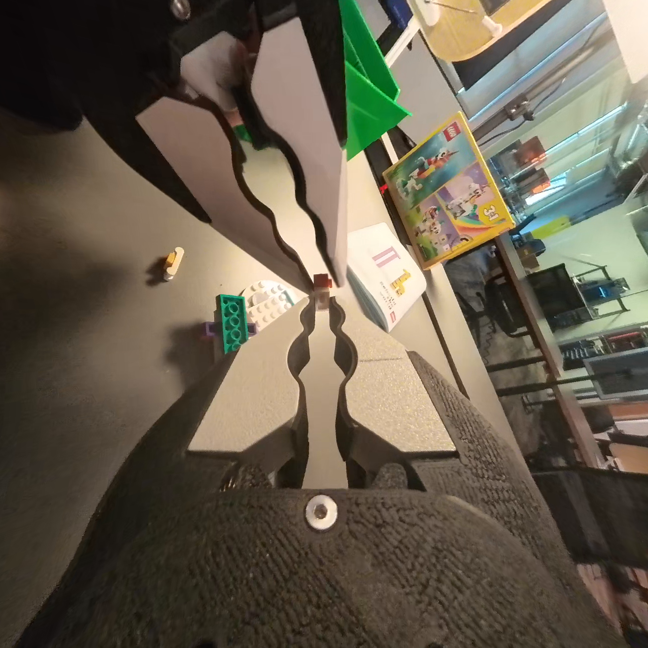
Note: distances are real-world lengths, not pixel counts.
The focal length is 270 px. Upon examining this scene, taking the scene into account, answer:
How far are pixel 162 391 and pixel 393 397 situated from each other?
0.399ft

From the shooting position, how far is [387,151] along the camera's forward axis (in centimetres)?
58.1

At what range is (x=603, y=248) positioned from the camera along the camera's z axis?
497.2 cm

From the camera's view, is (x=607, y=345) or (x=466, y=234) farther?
(x=607, y=345)

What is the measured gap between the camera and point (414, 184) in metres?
0.46

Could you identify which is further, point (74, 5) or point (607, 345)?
point (607, 345)

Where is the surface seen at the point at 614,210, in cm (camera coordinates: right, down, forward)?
(530.2, -206.7, 496.3)

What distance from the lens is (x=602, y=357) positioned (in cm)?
156.8

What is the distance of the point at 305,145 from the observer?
107mm

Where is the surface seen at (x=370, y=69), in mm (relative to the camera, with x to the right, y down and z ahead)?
(59, -324, 345)

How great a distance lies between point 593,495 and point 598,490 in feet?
0.13

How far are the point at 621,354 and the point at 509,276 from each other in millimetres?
753

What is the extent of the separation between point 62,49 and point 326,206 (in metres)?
0.10

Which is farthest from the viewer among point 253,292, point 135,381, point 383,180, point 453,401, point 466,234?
point 383,180

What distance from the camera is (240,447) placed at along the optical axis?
65 millimetres

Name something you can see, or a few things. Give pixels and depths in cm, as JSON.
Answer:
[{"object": "yellow set box", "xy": [449, 189], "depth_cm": 43.2}, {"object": "instruction booklet", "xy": [385, 280], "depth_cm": 33.7}, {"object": "green bin", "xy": [368, 94], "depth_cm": 26.3}]

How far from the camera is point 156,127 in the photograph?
0.317 feet

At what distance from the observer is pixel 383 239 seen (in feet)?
1.30
